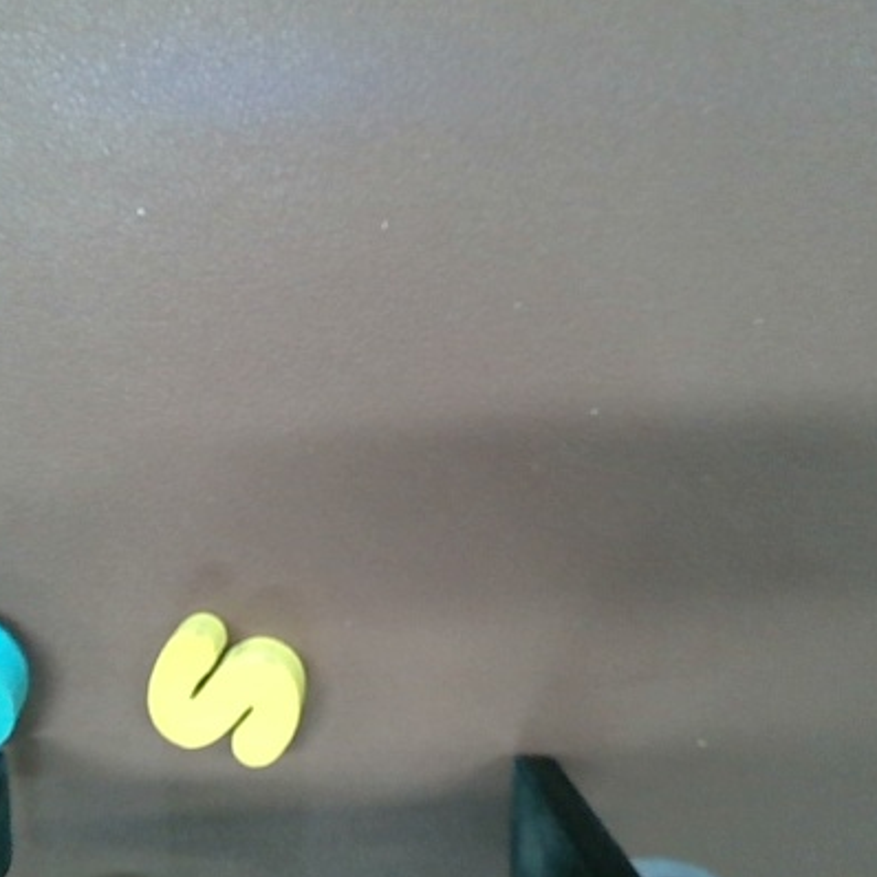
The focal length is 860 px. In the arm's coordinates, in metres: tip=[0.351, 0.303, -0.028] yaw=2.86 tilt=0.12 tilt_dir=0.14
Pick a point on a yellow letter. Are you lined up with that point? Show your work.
Yellow letter: pixel (210, 695)
Where the gripper would land: (268, 767)
Error right in the image ≈ -0.005 m
Error up in the image ≈ 0.026 m
Image right, in the arm's axes = (cos(yaw), sin(yaw)) = (cos(2.86), sin(2.86)) = (-0.961, 0.278)
Image up, in the arm's axes = (-sin(yaw), cos(yaw)) = (-0.278, -0.961)
Move = error right × image right + error up × image up = -0.005 × (-0.961, 0.278) + 0.026 × (-0.278, -0.961) = (-0.002, -0.026) m
Goal = tip + move = (0.351, 0.303) + (-0.002, -0.026) = (0.349, 0.277) m
Distance to move = √((-0.002)² + (-0.026)²) = 0.026 m
Lined up (within 0.02 m)? 0.026 ≥ 0.02, so no
